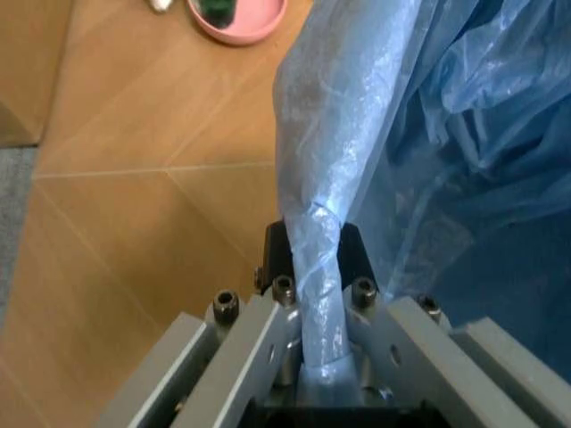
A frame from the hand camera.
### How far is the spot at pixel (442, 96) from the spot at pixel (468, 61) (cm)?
1.7 centimetres

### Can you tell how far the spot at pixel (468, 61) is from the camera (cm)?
14.9 centimetres

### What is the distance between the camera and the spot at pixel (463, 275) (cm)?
23.2 centimetres

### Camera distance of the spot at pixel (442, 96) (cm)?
16.2 centimetres

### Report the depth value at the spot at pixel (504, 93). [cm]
15.4 centimetres

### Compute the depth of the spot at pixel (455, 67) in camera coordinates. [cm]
15.1 centimetres

